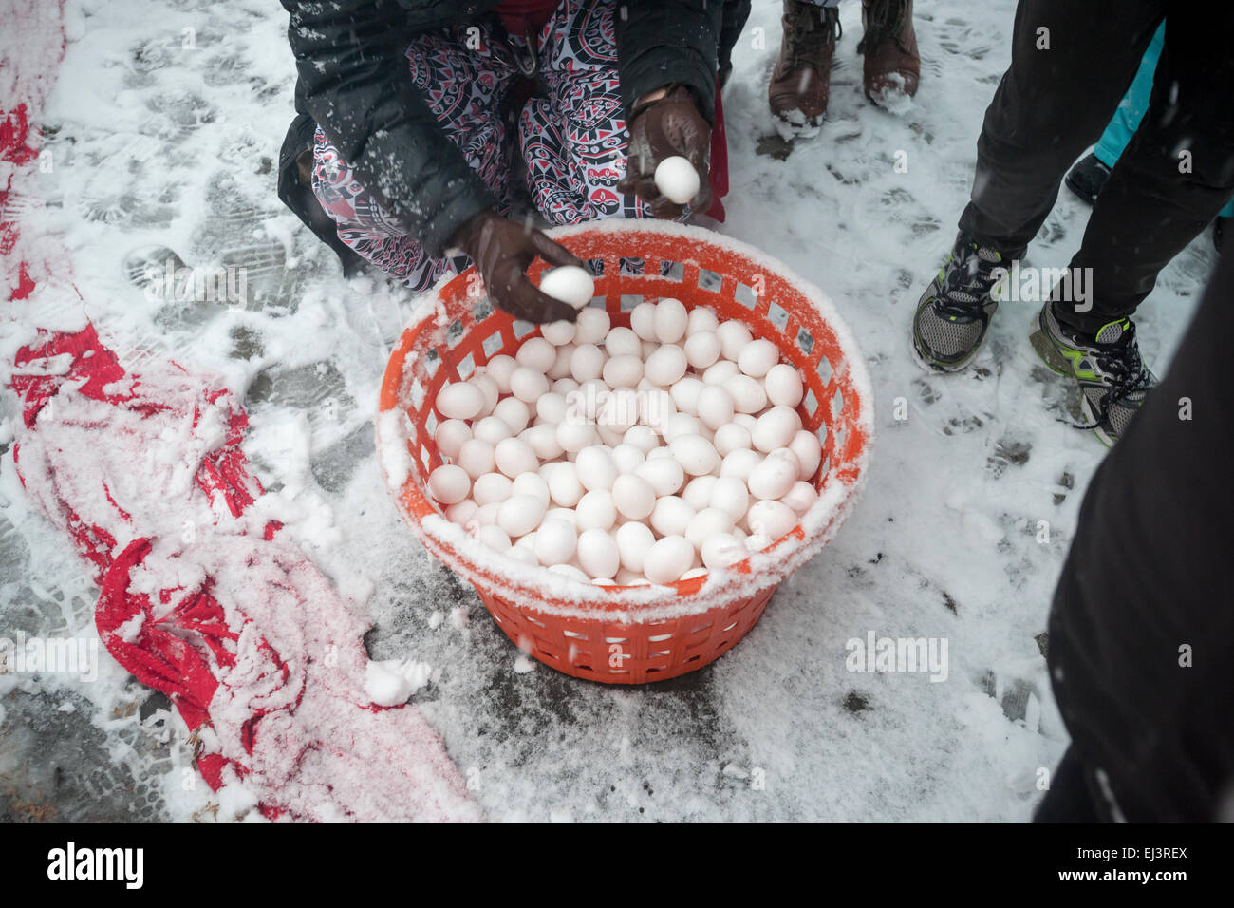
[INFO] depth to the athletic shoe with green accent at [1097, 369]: 119.9 centimeters
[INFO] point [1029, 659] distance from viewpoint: 105.6 centimeters
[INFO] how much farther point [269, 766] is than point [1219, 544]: 49.9 centimeters
